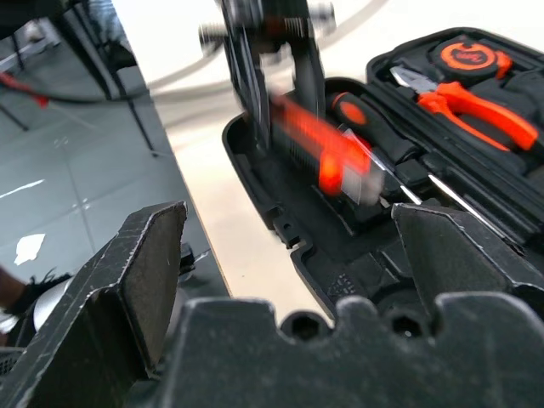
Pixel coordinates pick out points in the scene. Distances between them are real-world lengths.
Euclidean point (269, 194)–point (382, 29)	292 millimeters
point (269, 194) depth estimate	240 millimeters
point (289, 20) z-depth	217 millimeters
